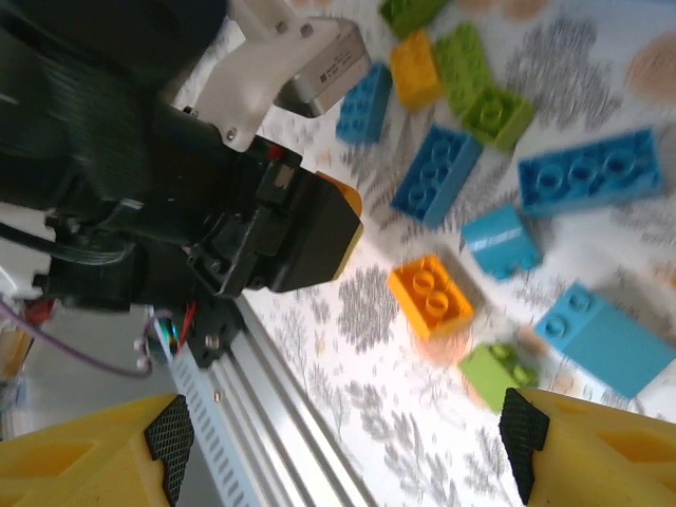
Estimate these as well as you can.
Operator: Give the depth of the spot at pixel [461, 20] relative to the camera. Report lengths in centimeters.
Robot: Around 31 cm
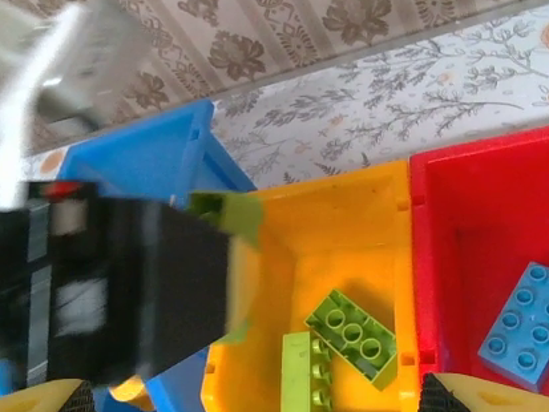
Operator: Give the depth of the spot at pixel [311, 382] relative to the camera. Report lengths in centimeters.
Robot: Around 32 cm
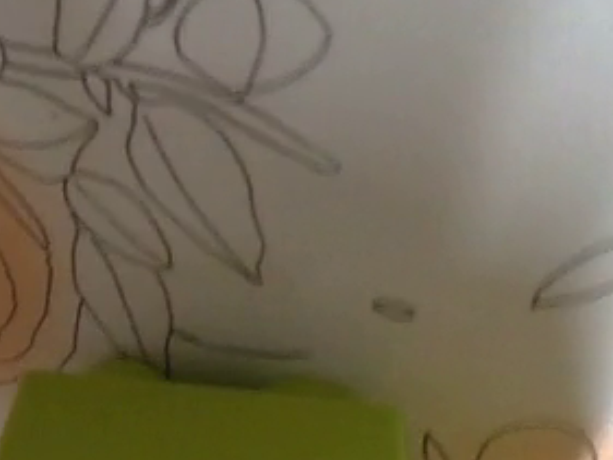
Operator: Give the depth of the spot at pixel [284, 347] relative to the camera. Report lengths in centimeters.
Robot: Around 7 cm
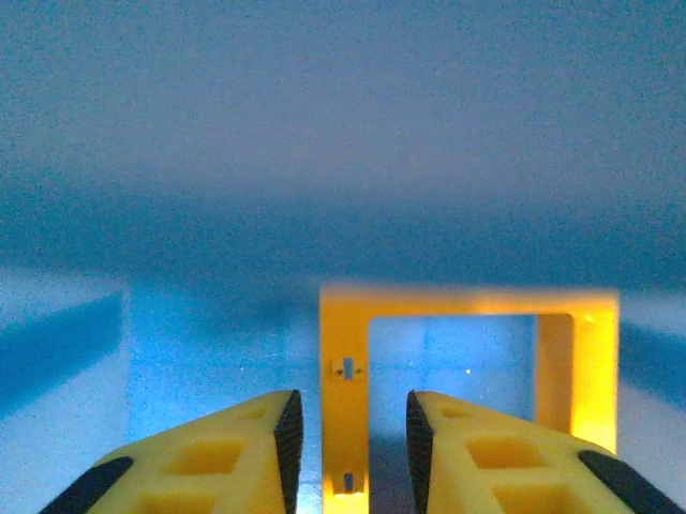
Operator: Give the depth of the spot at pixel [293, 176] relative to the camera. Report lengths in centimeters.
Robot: Around 12 cm
